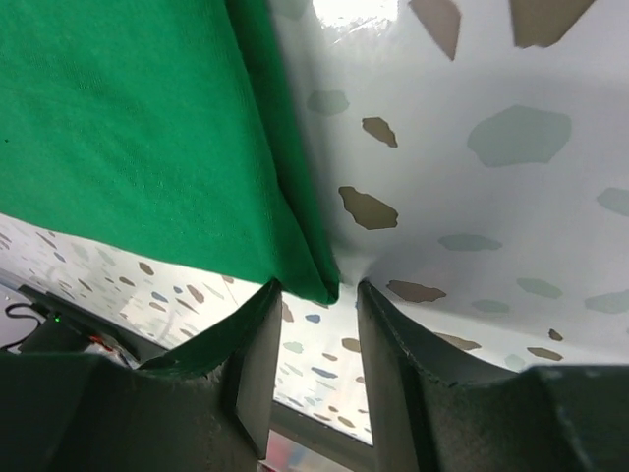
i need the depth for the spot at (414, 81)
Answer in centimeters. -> Seen from the camera, the spot at (414, 81) lies at a depth of 8 cm.
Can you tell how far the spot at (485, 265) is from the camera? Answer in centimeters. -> The camera is separated from the spot at (485, 265) by 11 cm.
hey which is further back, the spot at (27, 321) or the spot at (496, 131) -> Out of the spot at (27, 321) and the spot at (496, 131), the one further from the camera is the spot at (27, 321).
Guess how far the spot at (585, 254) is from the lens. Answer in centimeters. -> Measured from the camera, the spot at (585, 254) is 9 cm away.
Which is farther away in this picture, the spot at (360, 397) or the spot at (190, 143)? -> Between the spot at (360, 397) and the spot at (190, 143), the more distant from the lens is the spot at (360, 397).
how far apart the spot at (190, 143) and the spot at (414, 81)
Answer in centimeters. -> Straight-line distance, the spot at (190, 143) to the spot at (414, 81): 6 cm.
